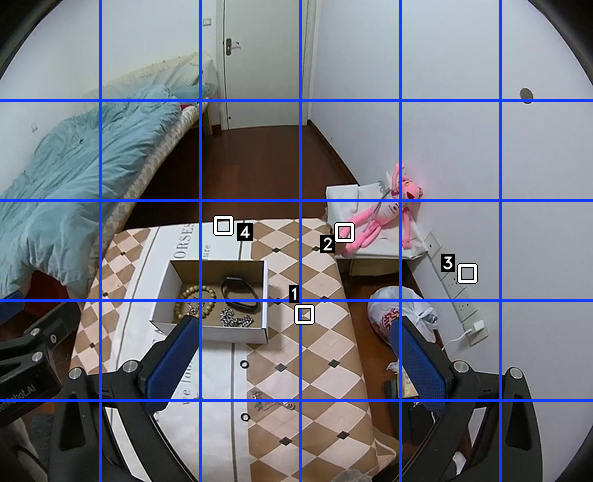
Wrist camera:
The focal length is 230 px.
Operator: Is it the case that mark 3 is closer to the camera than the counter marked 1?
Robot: no
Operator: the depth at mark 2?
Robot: From the viewpoint of this photo, mark 2 is 84.8 centimetres away.
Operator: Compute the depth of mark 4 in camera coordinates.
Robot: Looking through the camera, mark 4 is about 51.4 centimetres away.
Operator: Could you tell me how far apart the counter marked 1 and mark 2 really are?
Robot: The distance from the counter marked 1 to mark 2 is 53.0 centimetres.
